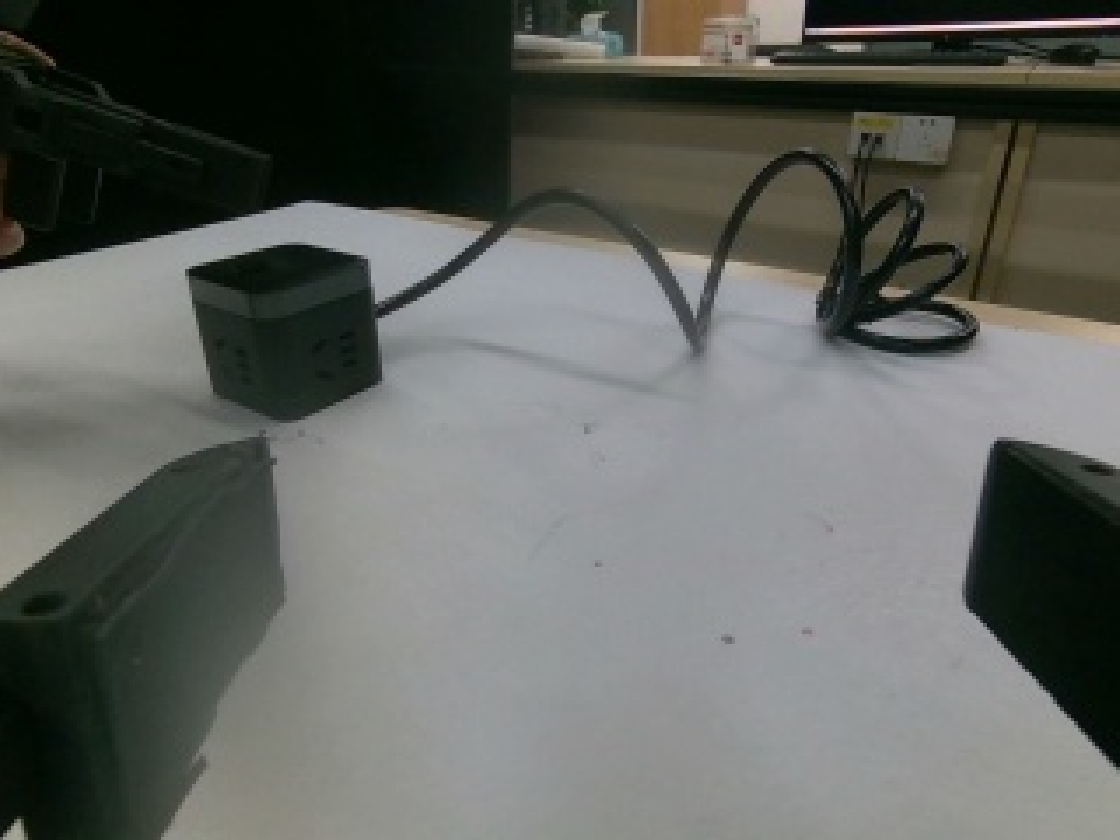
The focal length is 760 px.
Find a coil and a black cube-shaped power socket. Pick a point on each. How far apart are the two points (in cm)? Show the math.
Coil: pixel (887, 264), depth ≈ 38.6 cm
Black cube-shaped power socket: pixel (288, 327), depth ≈ 30.2 cm
Offset across the image ≈ 27.8 cm
Depth offset = 38.6 - 30.2 = 8.4 cm
Straight-line distance = √(offset across the image² + depth offset²) = √(27.8² + 8.4²) = 29.0 cm
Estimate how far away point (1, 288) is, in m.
0.50
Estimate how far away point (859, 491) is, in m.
0.26
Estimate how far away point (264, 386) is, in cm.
30.9
